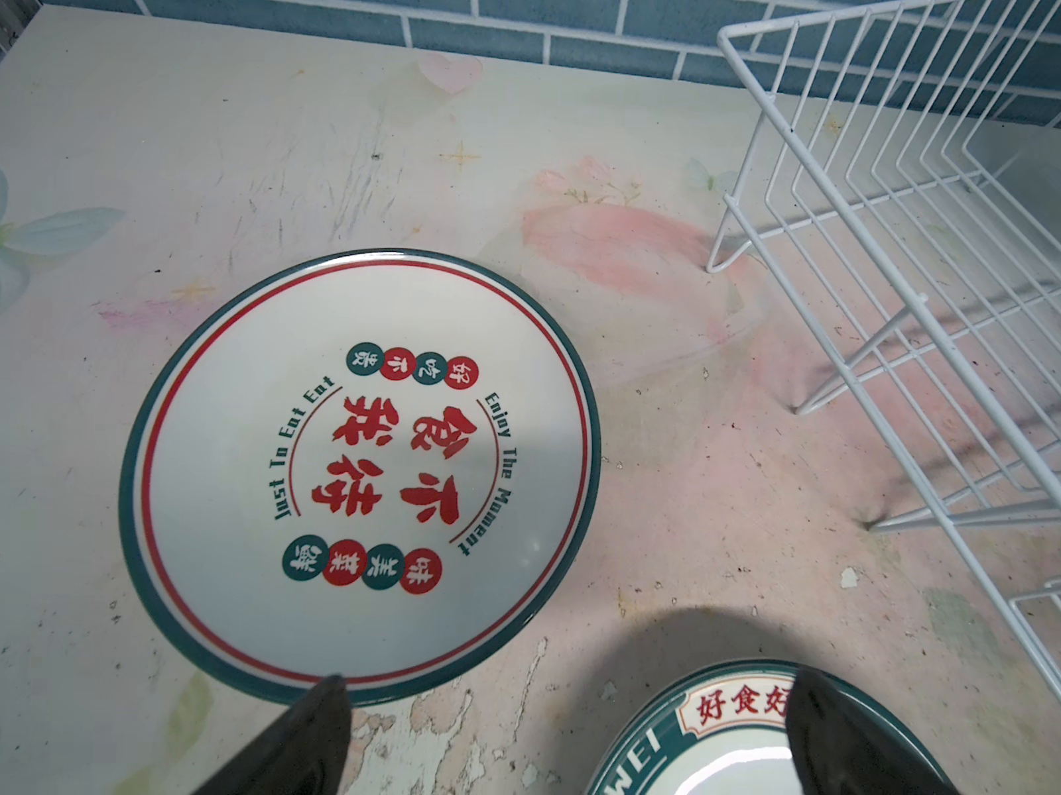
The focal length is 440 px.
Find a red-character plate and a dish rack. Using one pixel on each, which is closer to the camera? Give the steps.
Red-character plate: pixel (364, 459), depth: about 21.5 cm
Dish rack: pixel (925, 238), depth: about 35.6 cm
Comparison: 21.5 < 35.6
Closer: red-character plate
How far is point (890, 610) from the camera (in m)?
0.246
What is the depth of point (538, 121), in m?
0.363
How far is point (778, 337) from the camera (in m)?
0.306
